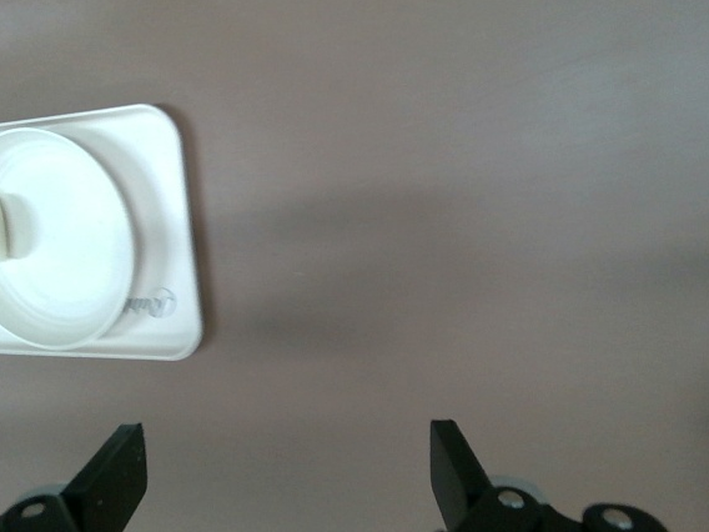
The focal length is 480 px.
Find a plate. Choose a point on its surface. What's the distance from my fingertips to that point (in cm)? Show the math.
Where the fingertips would meet: at (288, 430), depth ≈ 16.4 cm
Plate: at (60, 289), depth ≈ 45.5 cm
Forward = object depth − fingertip depth = 45.5 − 16.4 = 29.1 cm
Right of the fingertips ≈ -23.5 cm
Down from the fingertips ≈ -2.7 cm
Straight-line distance = √(forward² + right² + down²) = √(29.1² + (-23.5)² + (-2.7)²) = 37.5 cm
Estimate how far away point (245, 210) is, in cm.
39.7
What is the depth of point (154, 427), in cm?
46.0
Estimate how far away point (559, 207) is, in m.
0.333
